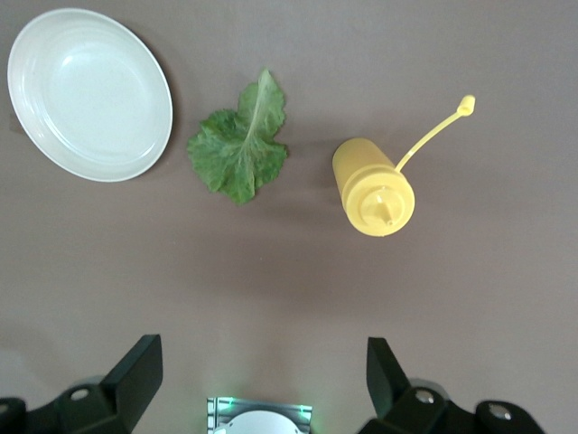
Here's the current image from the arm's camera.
Along the camera's viewing axis, pixel (524,106) is 0.428 meters out.
Along the camera's viewing axis, pixel (486,274) is 0.525 meters out.
Along the camera's viewing axis, pixel (58,120) is 0.449 meters out.
Along the camera's viewing axis, pixel (195,218) is 0.505 meters out.
Along the camera's viewing axis, pixel (288,116) is 0.445 meters out.
Along the camera's viewing axis, pixel (513,103) is 0.428 meters out.
Pixel (88,340) has a depth from the camera of 0.605 meters.
